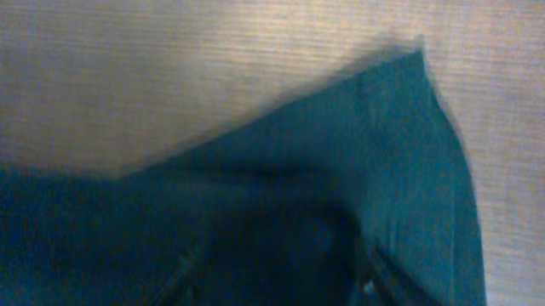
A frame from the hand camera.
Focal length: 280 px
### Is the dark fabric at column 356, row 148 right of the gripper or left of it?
right

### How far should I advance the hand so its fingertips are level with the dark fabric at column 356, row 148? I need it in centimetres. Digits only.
2.5

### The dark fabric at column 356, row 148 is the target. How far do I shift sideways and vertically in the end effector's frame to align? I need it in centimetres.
right: 3.3 / up: 2.8

